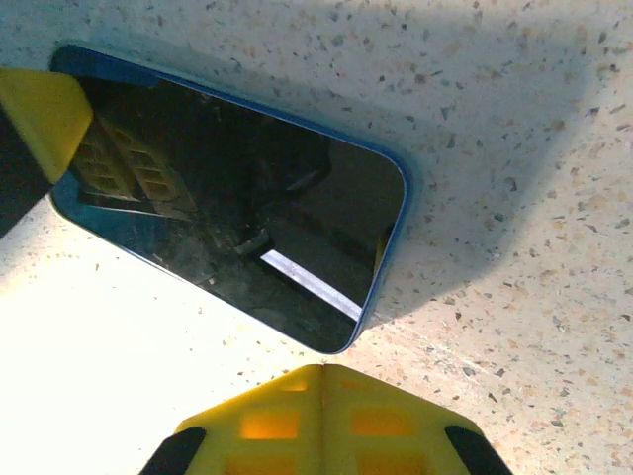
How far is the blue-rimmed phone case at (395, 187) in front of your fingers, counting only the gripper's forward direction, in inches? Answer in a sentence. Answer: In the gripper's forward direction, the gap from the tips to the blue-rimmed phone case at (395, 187) measures 1.7 in.
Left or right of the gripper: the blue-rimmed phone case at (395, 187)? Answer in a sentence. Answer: Relative to the end effector, the blue-rimmed phone case at (395, 187) falls on the right.
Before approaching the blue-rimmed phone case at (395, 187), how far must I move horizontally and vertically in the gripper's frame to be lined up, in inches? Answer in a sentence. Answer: Aligning the claw with the blue-rimmed phone case at (395, 187) in the end effector's frame takes 0.9 in right and 1.4 in up.
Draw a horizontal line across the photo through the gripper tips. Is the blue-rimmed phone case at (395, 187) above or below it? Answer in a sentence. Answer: In the photo, the blue-rimmed phone case at (395, 187) is above the gripper tips.
